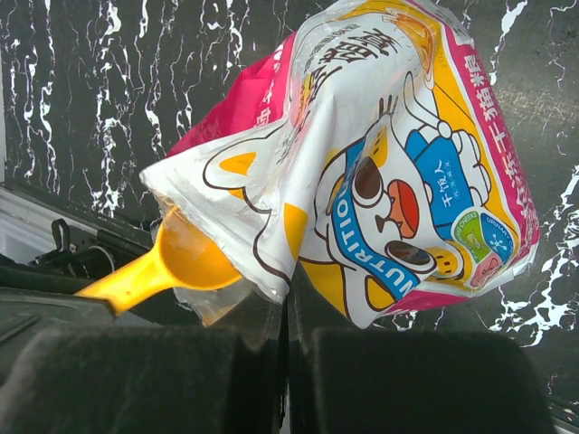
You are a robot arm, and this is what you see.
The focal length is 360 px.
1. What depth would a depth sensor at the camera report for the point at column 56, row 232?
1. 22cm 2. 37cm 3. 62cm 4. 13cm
3
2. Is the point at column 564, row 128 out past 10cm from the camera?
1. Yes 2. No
1
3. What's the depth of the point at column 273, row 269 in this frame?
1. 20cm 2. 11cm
2
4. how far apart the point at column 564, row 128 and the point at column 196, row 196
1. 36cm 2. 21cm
1
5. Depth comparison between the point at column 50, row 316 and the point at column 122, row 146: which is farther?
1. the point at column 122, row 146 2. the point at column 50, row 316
1
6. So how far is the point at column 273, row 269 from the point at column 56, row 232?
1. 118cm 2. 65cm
2
